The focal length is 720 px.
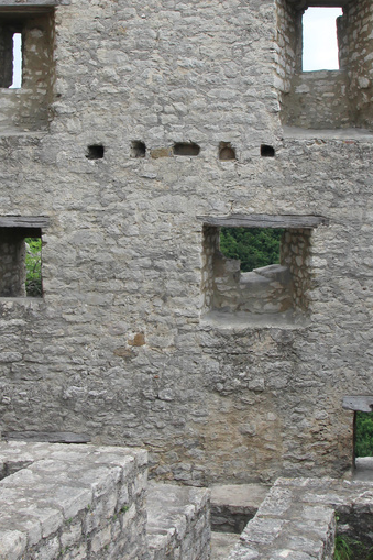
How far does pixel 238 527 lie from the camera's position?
7.24 meters

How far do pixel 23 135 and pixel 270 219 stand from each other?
272 centimetres

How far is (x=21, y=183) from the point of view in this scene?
7.53 m

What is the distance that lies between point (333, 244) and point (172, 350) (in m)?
1.98

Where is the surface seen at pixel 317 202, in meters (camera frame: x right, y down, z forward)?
(1.35, -0.79, 7.33)

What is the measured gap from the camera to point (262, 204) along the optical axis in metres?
7.34

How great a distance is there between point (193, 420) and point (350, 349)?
69.6 inches

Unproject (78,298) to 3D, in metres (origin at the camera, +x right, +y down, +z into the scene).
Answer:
(-1.12, 0.18, 7.61)

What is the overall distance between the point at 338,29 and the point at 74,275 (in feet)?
13.4

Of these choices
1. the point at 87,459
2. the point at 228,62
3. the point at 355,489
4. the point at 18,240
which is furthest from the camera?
the point at 18,240

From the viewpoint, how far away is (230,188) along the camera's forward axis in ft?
24.1

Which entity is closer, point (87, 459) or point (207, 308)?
point (87, 459)

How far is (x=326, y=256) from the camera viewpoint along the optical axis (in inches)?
290

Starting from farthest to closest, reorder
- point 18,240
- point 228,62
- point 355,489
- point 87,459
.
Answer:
1. point 18,240
2. point 228,62
3. point 355,489
4. point 87,459

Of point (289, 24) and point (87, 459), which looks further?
point (289, 24)

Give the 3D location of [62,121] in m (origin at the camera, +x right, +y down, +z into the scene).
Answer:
(-1.30, -1.65, 7.41)

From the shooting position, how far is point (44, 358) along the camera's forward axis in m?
7.70

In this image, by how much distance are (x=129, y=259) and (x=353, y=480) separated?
10.6 feet

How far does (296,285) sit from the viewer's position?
26.2 ft

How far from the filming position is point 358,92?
25.0 feet

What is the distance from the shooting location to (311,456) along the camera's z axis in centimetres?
758

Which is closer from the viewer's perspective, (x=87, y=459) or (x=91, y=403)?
(x=87, y=459)

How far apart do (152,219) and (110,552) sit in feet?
11.7
